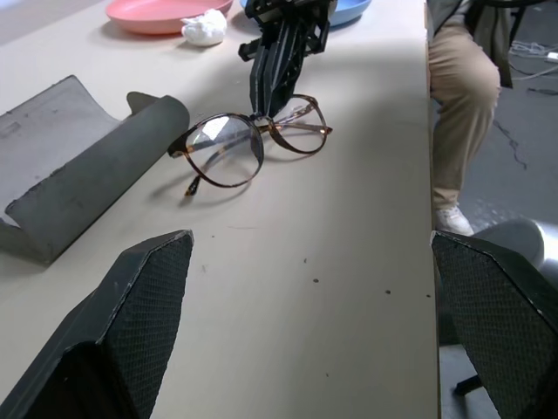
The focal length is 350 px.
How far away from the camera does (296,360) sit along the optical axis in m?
0.148

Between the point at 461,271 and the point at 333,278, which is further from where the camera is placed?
the point at 333,278

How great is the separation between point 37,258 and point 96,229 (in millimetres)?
35

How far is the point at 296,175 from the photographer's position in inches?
9.41

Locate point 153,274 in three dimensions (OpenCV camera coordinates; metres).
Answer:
(-0.028, 0.014, 0.075)

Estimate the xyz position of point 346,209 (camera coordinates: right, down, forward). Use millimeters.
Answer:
(41, -2, 213)

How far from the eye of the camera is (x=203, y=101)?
1.072ft

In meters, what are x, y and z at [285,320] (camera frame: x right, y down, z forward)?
(0.003, 0.051, 0.162)

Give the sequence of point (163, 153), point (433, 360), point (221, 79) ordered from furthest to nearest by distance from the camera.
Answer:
point (221, 79), point (163, 153), point (433, 360)

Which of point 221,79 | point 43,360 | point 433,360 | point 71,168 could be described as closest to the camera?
point 43,360

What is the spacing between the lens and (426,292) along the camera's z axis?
0.549 ft

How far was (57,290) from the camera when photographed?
18.5 cm

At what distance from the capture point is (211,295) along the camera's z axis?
175 millimetres

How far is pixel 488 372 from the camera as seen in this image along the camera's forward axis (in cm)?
7.4

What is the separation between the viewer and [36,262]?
0.658 ft

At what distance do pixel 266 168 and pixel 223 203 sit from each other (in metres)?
0.043

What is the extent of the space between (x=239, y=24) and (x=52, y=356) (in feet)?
1.732

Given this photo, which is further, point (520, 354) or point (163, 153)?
point (163, 153)

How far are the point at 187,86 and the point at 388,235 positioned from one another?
26.5cm

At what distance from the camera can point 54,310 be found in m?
0.176

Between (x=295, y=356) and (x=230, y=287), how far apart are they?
4.9 centimetres

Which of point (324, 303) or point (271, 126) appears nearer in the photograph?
point (324, 303)

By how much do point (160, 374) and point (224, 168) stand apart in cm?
18.9
